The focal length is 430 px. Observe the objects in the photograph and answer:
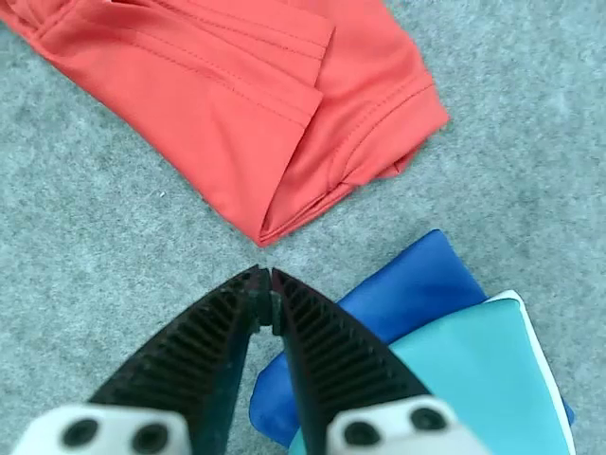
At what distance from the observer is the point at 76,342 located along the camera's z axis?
9.30 inches

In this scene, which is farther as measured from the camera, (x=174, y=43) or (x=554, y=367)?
(x=554, y=367)

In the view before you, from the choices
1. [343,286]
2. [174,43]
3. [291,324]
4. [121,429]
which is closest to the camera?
[121,429]

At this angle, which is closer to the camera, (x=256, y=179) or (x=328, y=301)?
(x=328, y=301)

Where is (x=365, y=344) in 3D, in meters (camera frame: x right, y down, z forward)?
(0.016, 0.028, 0.099)

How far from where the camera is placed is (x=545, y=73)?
9.12 inches

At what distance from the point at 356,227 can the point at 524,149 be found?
104 millimetres

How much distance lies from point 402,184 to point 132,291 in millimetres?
158

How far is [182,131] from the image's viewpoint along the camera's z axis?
207 millimetres

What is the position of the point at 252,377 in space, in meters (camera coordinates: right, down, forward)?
(-0.027, 0.093, 0.256)

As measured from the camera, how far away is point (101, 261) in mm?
226

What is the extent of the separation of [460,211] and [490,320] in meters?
0.06

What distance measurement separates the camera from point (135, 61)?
0.20 m

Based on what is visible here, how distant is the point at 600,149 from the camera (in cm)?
24.9

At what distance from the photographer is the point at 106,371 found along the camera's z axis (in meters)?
0.24

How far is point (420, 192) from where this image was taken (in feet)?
0.79

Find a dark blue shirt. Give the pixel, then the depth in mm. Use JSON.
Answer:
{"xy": [408, 303], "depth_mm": 243}

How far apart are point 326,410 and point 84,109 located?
7.28 inches
